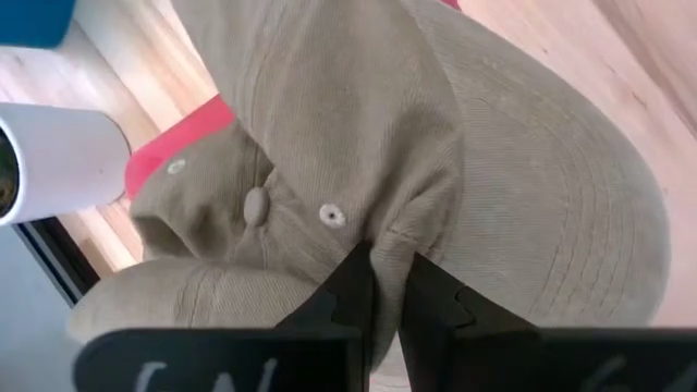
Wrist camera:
If the camera had to face the blue bin at (x=35, y=20) squarely, which way would it rotate, left or right?
=> left
Which half of the photo would a careless crop have to discard to lose the part of the blue bin at (x=35, y=20), right or left?
=> left
